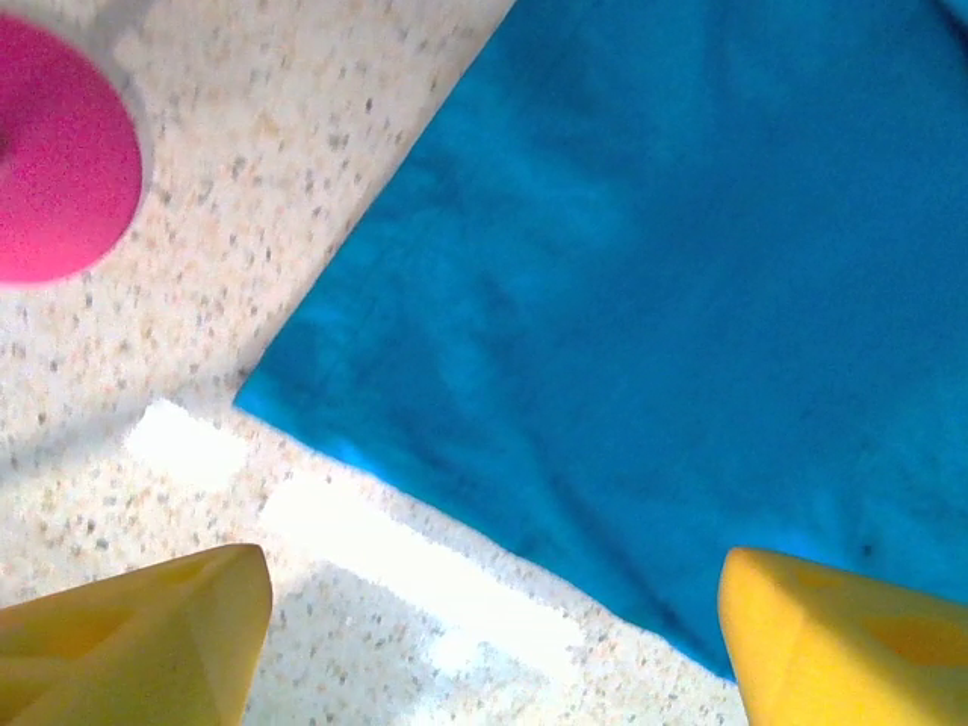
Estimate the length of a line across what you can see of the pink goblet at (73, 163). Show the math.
Real size ≈ 6.4 cm
Edge pixels: (73, 47), (73, 274)
Size in the image = 274 - 47 = 227 px
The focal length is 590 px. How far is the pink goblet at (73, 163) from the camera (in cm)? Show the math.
Depth = focal length × real size / size in the image = 590 × 6.4 / 227 = 16.6 cm
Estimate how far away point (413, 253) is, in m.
0.192
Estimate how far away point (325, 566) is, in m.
0.211
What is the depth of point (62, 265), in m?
0.175
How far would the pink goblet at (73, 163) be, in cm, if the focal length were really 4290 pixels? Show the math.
Depth = focal length × real size / size in the image = 4290 × 6.4 / 227 = 121.0 cm
